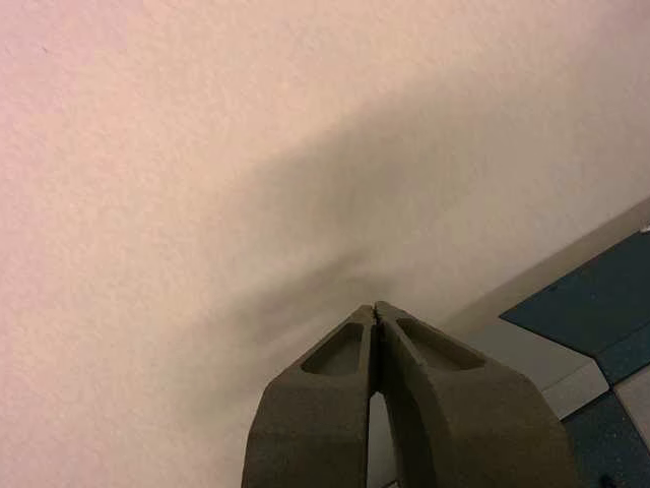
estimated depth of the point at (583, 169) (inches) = 7.9
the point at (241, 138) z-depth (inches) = 8.1
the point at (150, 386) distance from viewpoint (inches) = 8.2
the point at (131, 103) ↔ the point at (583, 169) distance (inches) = 8.4
